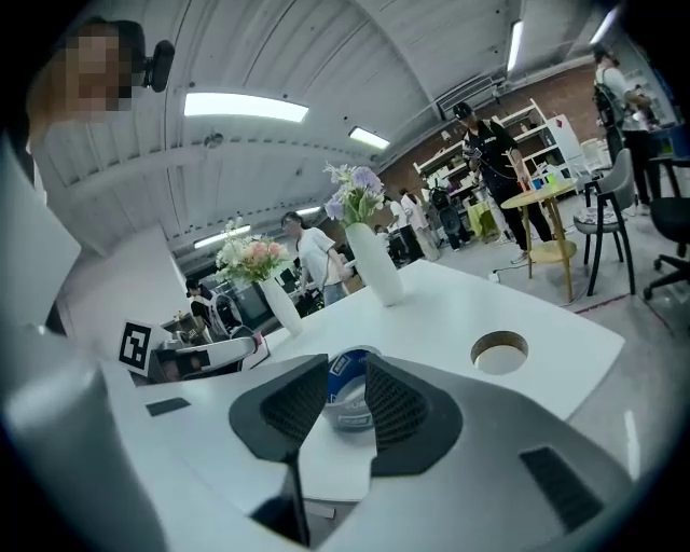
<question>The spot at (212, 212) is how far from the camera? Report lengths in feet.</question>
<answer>8.1 feet</answer>
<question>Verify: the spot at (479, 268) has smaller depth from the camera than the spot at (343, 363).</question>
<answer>no</answer>
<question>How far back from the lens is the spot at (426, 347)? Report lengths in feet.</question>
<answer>0.6 feet</answer>
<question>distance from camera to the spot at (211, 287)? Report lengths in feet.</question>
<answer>12.7 feet</answer>
